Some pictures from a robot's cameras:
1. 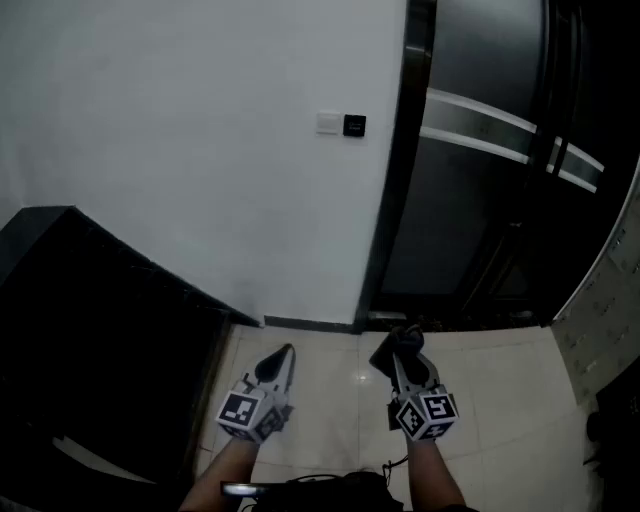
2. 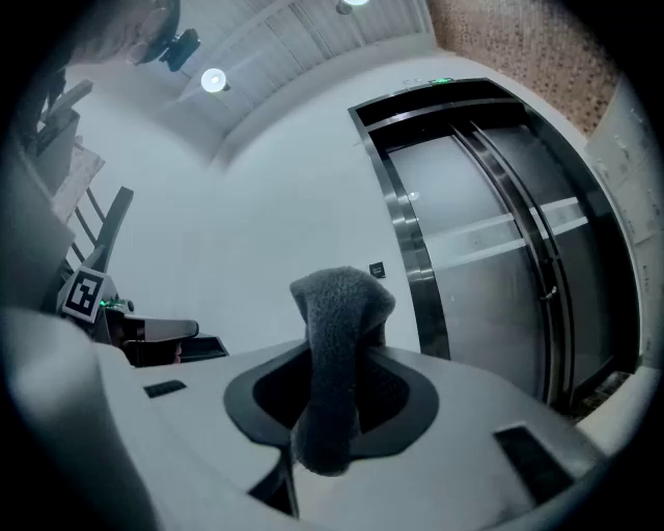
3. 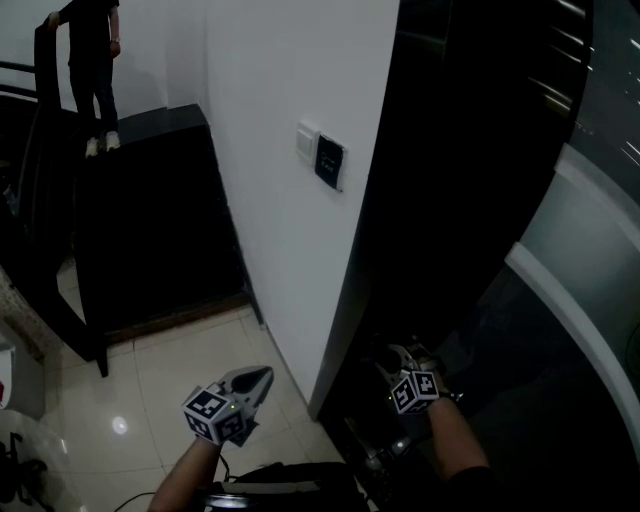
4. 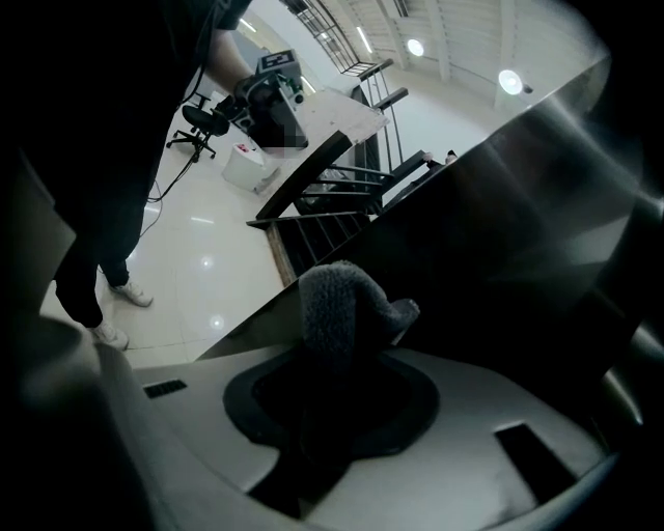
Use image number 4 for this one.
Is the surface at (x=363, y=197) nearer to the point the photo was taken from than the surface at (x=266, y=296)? No.
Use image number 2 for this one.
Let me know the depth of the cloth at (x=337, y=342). Roughly 8.0 cm.
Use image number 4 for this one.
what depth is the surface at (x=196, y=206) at Approximately 105.7 cm.
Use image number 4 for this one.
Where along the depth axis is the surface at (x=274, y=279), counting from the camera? Close to 133.8 cm.
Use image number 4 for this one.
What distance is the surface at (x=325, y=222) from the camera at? Roughly 193.3 cm.
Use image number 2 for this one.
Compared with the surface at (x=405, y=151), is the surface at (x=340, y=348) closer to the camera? Yes.
